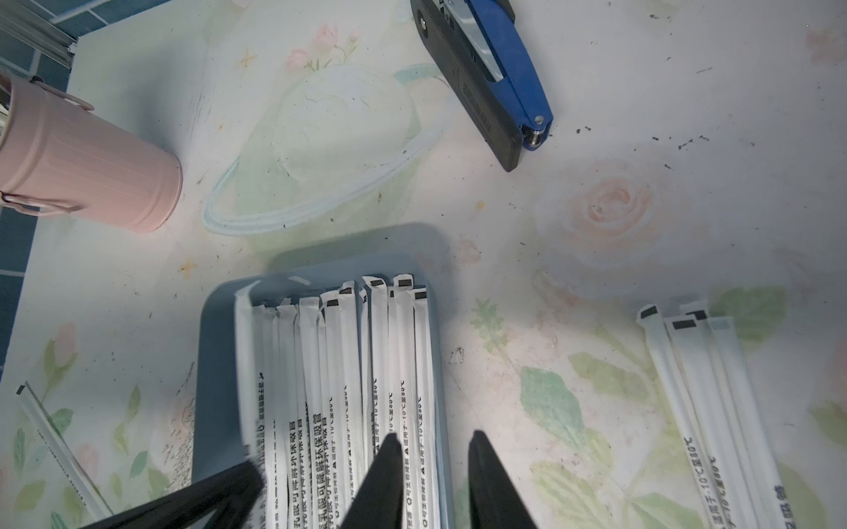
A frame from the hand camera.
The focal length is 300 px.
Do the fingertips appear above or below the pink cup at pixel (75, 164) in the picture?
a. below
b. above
a.
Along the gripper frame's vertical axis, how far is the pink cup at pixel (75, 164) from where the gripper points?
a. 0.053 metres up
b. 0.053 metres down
a.
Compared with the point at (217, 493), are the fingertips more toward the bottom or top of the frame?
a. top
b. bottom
a.
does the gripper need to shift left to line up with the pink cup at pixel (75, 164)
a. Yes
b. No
a.
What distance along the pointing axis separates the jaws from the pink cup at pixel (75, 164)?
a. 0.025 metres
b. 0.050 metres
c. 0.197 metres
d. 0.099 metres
c.
